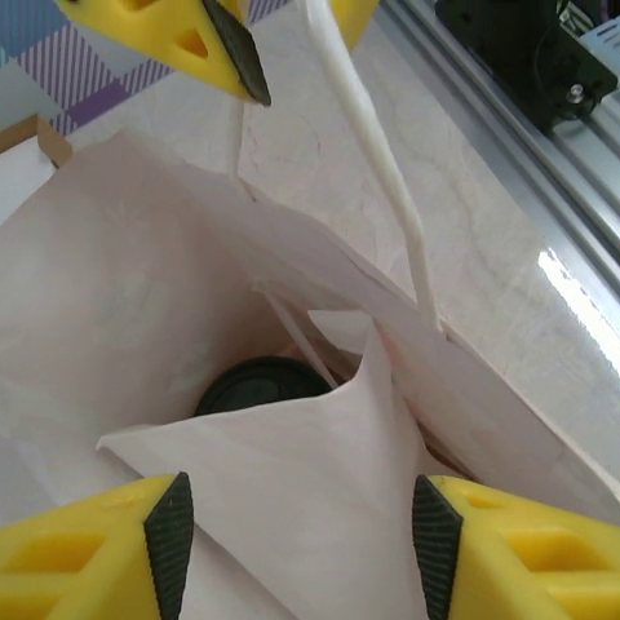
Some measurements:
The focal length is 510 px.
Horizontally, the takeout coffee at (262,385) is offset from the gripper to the left.
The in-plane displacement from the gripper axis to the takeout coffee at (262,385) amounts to 0.8 inches left and 3.3 inches down.
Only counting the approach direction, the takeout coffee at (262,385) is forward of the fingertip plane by 6.3 inches.
